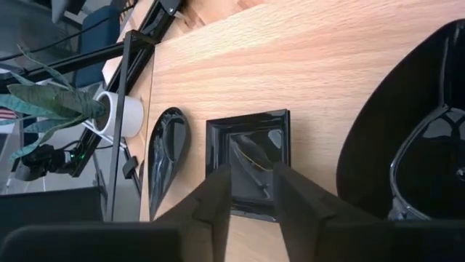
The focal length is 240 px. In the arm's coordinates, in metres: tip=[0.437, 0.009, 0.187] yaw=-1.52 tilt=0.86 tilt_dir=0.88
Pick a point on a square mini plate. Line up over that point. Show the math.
Square mini plate: pixel (251, 161)
Spot straight below the gripper: (295, 173)
Error right in the image: about -0.024 m
Error up in the image: about 0.007 m
Image right, in the arm's axes = (cos(yaw), sin(yaw)) = (cos(-1.52), sin(-1.52)) = (0.051, -0.999)
Image up, in the arm's axes = (-sin(yaw), cos(yaw)) = (0.999, 0.051)
Move = error right * image right + error up * image up = -0.024 * (0.051, -0.999) + 0.007 * (0.999, 0.051) = (0.006, 0.024) m
Target = tip + move = (0.437, 0.009) + (0.006, 0.024) = (0.443, 0.033) m
Length of the move = sqrt(0.006^2 + 0.024^2) = 0.025 m
Lined up to begin with (within 0.02 m)? 0.025 >= 0.02, so no
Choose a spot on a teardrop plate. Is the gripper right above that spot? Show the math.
Teardrop plate: pixel (166, 156)
Spot straight below the gripper: (295, 173)
Error right in the image: about -0.109 m
Error up in the image: about 0.016 m
Image right, in the arm's axes = (cos(yaw), sin(yaw)) = (cos(-1.52), sin(-1.52)) = (0.051, -0.999)
Image up, in the arm's axes = (-sin(yaw), cos(yaw)) = (0.999, 0.051)
Move = error right * image right + error up * image up = -0.109 * (0.051, -0.999) + 0.016 * (0.999, 0.051) = (0.010, 0.110) m
Target = tip + move = (0.437, 0.009) + (0.010, 0.110) = (0.447, 0.119) m
Length of the move = sqrt(0.010^2 + 0.110^2) = 0.110 m
Lined up (within 0.02 m)? 0.110 >= 0.02, so no
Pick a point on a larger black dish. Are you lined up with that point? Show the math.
Larger black dish: pixel (414, 138)
Spot straight below the gripper: (295, 173)
Error right in the image: about 0.060 m
Error up in the image: about 0.015 m
Image right, in the arm's axes = (cos(yaw), sin(yaw)) = (cos(-1.52), sin(-1.52)) = (0.051, -0.999)
Image up, in the arm's axes = (-sin(yaw), cos(yaw)) = (0.999, 0.051)
Move = error right * image right + error up * image up = 0.060 * (0.051, -0.999) + 0.015 * (0.999, 0.051) = (0.018, -0.059) m
Target = tip + move = (0.437, 0.009) + (0.018, -0.059) = (0.455, -0.050) m
Length of the move = sqrt(0.018^2 + (-0.059)^2) = 0.062 m
Lined up (within 0.02 m)? 0.062 >= 0.02, so no
